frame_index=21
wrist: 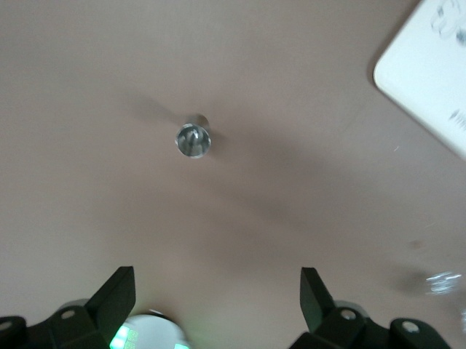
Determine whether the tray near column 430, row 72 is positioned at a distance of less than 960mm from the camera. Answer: yes
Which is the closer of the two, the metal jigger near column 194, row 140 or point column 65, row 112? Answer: the metal jigger near column 194, row 140
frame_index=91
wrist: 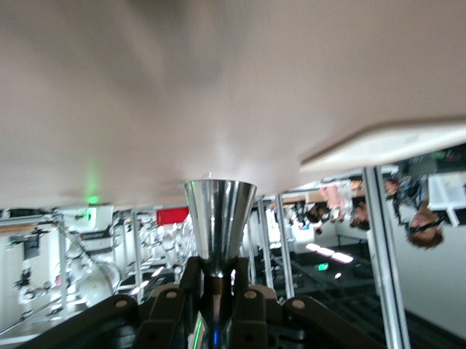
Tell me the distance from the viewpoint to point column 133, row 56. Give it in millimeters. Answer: around 152mm
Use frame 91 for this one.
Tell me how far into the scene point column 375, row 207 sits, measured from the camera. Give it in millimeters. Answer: around 780mm
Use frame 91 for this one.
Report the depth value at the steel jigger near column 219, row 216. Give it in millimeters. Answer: around 135mm
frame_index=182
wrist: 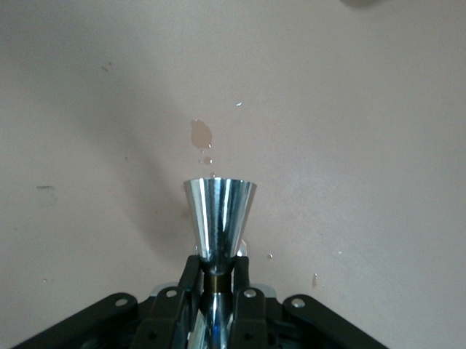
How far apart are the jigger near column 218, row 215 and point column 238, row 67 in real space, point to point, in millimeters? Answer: around 227mm
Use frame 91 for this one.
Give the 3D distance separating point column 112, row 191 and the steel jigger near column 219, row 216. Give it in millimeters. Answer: around 709mm
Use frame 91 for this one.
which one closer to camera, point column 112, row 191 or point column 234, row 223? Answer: point column 234, row 223
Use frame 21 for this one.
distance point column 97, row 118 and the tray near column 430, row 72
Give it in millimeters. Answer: around 585mm
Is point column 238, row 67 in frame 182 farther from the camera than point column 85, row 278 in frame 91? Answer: no
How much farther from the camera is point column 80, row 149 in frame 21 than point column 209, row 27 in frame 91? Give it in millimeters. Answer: 361mm
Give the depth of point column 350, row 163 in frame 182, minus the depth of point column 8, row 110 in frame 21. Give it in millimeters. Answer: -118mm
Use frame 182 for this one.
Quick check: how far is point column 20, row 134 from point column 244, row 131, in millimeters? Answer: around 253mm
